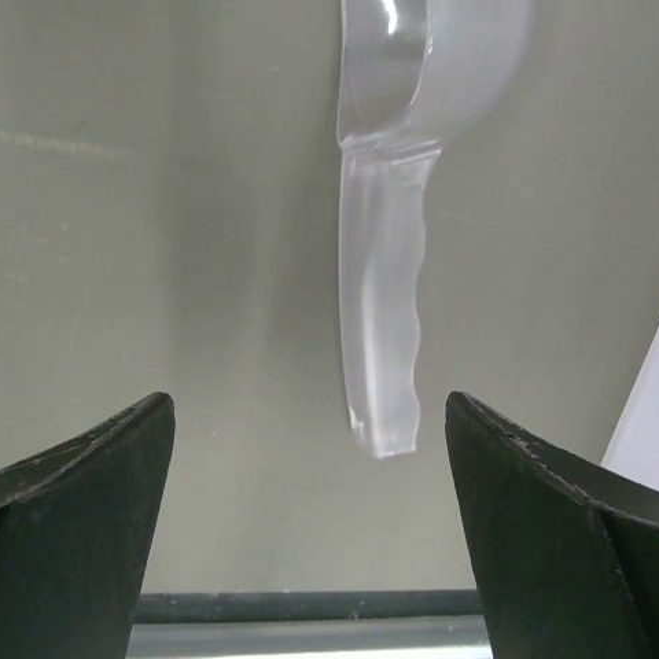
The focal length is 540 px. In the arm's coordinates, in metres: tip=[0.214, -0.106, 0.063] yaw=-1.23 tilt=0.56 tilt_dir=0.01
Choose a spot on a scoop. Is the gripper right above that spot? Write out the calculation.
Scoop: pixel (427, 65)
Going straight down, the gripper lands at: (281, 338)
Gap right in the image ≈ 0.049 m
Gap up in the image ≈ 0.093 m
Image right, in the arm's axes = (cos(yaw), sin(yaw)) = (cos(-1.23), sin(-1.23)) = (0.334, -0.942)
Image up, in the arm's axes = (-sin(yaw), cos(yaw)) = (0.942, 0.334)
Move = gap right * image right + gap up * image up = 0.049 * (0.334, -0.942) + 0.093 * (0.942, 0.334) = (0.104, -0.015) m
Goal = tip + move = (0.214, -0.106) + (0.104, -0.015) = (0.318, -0.121) m
Length of the move = sqrt(0.104^2 + (-0.015)^2) = 0.105 m
Lined up (within 0.02 m)? 0.105 >= 0.02, so no
